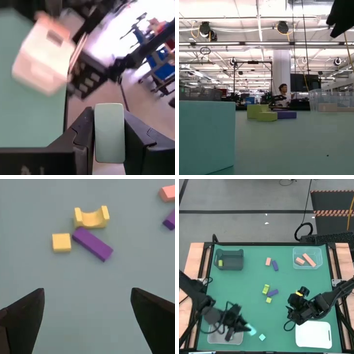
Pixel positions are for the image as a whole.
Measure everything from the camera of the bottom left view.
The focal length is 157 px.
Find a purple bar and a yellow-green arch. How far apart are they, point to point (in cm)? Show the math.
Purple bar: pixel (93, 243), depth: about 27.6 cm
Yellow-green arch: pixel (91, 218), depth: about 29.3 cm
Offset in the image plane: about 4.9 cm
Depth offset = 29.3 - 27.6 = 1.7 cm
Total distance = sqrt(offset in the image plane^2 + depth offset^2) = sqrt(4.9^2 + 1.7^2) = 5.2 cm
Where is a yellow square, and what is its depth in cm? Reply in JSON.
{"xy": [61, 242], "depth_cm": 27.3}
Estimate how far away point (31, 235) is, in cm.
28.9
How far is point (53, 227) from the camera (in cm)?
29.8
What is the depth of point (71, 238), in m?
0.293
